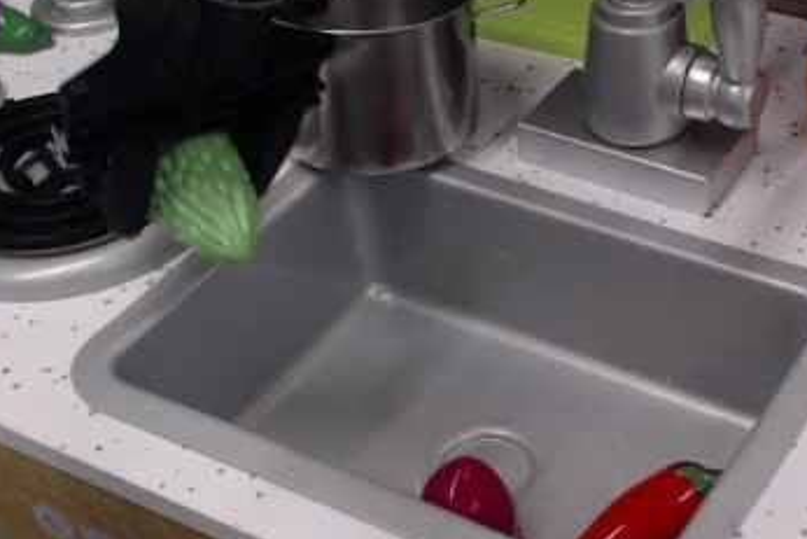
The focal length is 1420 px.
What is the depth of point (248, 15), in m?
0.453
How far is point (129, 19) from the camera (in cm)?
47.3
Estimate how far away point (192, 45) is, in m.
0.451
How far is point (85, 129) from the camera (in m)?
0.461
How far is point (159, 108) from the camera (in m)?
0.481
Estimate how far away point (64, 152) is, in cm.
46.2
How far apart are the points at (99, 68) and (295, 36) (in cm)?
7.3
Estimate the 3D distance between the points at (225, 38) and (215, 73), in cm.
1.5
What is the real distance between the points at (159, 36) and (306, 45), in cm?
5.5
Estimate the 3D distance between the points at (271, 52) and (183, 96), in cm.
4.1
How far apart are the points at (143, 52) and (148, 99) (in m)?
0.021
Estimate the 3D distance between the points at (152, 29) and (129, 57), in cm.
1.2
